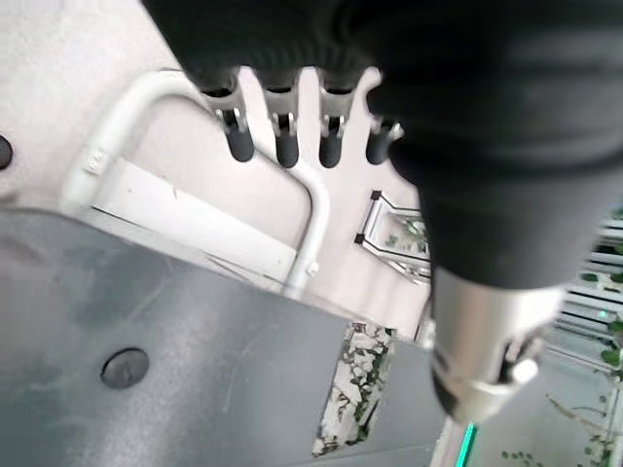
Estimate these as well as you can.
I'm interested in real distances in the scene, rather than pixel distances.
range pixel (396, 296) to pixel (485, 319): 138.8 cm
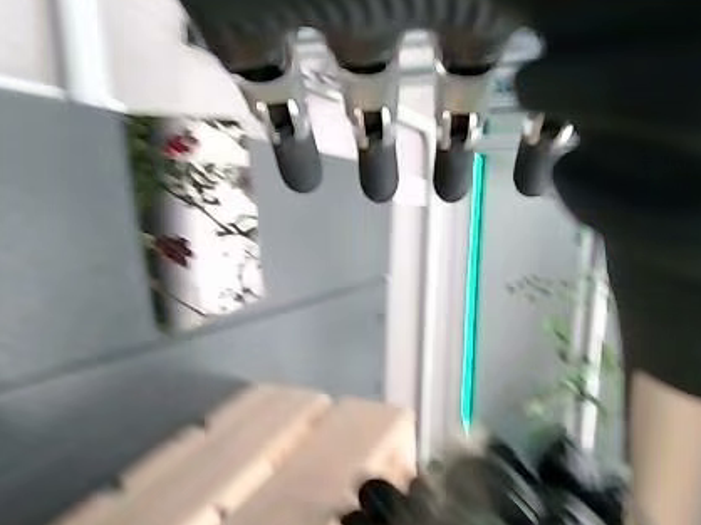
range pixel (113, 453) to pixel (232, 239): 16.9 cm
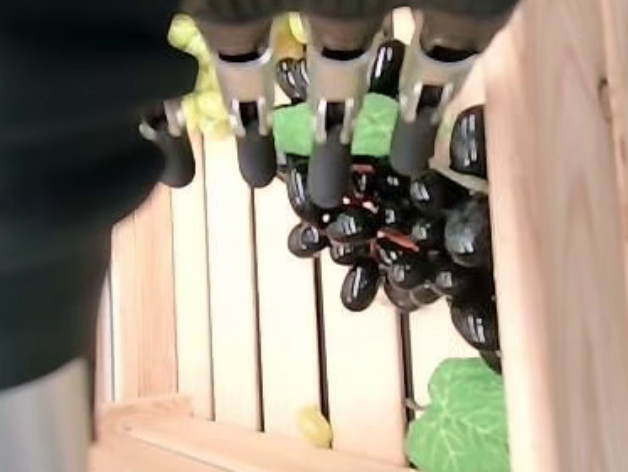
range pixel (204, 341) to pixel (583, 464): 29.7 cm
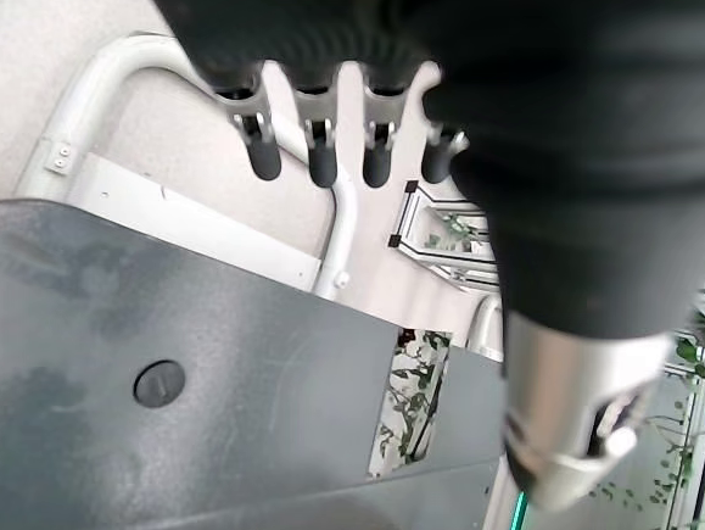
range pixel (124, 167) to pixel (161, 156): 6.4 cm
